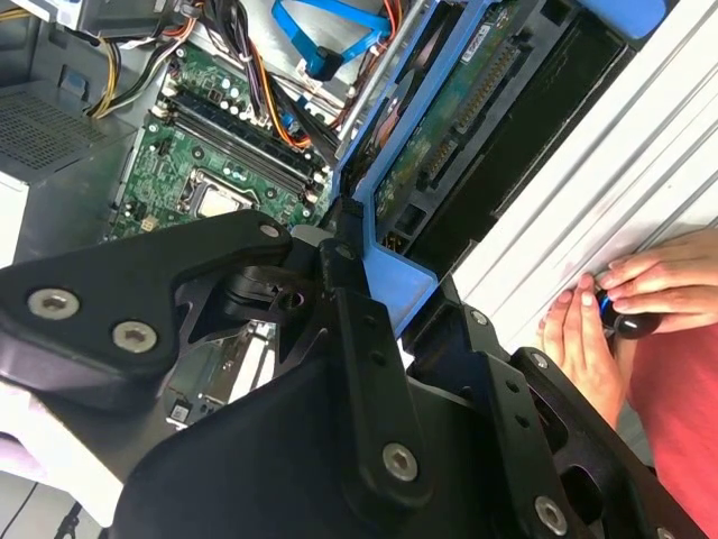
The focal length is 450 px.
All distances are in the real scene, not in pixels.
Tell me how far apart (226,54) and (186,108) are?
0.06m

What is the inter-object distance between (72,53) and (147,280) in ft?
1.37

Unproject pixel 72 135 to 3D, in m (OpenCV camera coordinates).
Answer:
(-0.228, -0.104, 0.351)

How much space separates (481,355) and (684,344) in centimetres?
68.5

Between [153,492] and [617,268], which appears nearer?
[153,492]

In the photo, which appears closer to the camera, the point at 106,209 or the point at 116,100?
the point at 116,100

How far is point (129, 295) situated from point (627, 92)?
17.67 inches

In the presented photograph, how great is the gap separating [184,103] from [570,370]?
475 millimetres

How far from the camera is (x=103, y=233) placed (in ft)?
1.53

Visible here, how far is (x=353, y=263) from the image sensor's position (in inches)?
4.50

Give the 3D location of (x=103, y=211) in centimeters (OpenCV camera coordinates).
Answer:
(-25.3, -5.4, 44.0)

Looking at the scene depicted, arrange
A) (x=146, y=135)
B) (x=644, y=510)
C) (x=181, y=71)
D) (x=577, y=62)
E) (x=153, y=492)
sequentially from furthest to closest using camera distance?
(x=146, y=135), (x=181, y=71), (x=577, y=62), (x=644, y=510), (x=153, y=492)

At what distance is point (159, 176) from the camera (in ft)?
1.40

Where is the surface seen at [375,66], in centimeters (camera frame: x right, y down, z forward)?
(1.2, -13.1, 29.1)

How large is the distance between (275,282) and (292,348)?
0.02m

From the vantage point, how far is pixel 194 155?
0.41 metres

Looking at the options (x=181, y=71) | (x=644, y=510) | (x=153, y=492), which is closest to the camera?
(x=153, y=492)

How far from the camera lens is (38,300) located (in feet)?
0.21

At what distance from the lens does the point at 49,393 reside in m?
0.07

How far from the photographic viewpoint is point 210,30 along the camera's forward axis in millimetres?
367

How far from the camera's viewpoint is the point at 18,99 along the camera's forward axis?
0.35 m

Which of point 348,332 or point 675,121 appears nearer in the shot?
point 348,332

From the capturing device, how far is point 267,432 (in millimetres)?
68
